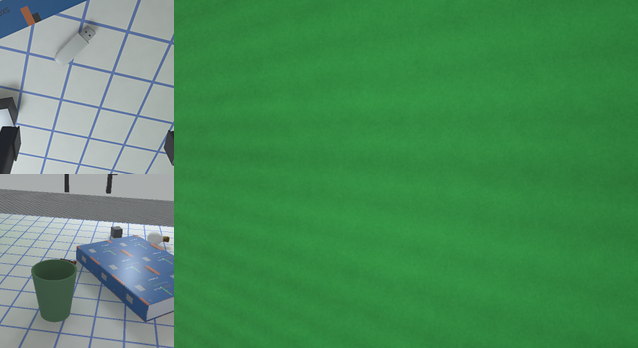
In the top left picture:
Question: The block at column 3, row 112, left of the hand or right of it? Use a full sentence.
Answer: Relative to the end effector, the block at column 3, row 112 falls on the left.

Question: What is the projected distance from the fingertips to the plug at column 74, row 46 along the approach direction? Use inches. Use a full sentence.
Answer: The approach-axis offset between the TCP and the plug at column 74, row 46 is 5.1 in.

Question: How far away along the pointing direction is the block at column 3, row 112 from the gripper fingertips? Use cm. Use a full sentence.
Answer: Ignoring sideways offset, the block at column 3, row 112 is ahead of the fingertips along the tool axis by 11.2 cm.

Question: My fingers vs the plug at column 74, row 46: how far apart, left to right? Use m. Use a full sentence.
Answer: For the fingers to line up with the plug at column 74, row 46, the hand should shift 0.011 m to the left.

